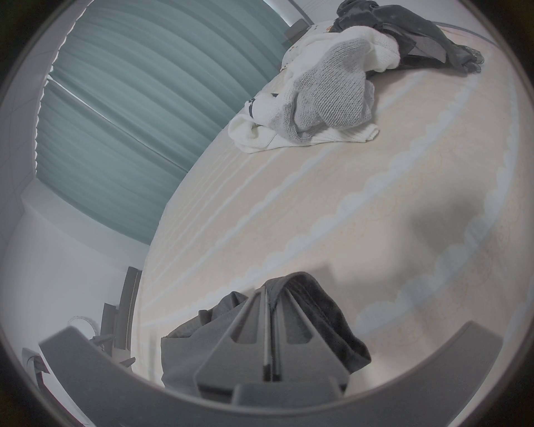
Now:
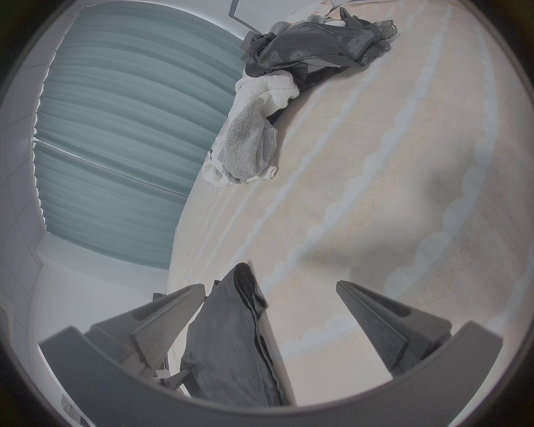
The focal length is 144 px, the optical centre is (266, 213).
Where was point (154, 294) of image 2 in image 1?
[129, 268]
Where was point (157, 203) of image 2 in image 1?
[154, 172]
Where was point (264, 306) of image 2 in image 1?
[369, 359]
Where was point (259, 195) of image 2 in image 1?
[346, 160]
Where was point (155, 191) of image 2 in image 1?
[154, 159]
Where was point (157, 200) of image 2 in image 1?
[153, 168]
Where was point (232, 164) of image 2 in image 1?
[327, 92]
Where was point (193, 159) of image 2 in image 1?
[203, 132]
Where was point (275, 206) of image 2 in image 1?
[392, 177]
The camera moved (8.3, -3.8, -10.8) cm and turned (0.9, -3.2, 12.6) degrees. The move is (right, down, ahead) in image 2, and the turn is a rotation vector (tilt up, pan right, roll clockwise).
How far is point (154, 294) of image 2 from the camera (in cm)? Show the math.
Match in image 1: (129, 268)
Lens distortion: too large to triangulate
Depth ≈ 172.9 cm
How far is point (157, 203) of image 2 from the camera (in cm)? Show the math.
Match in image 1: (154, 172)
Lens distortion: too large to triangulate
Depth ≈ 147.6 cm
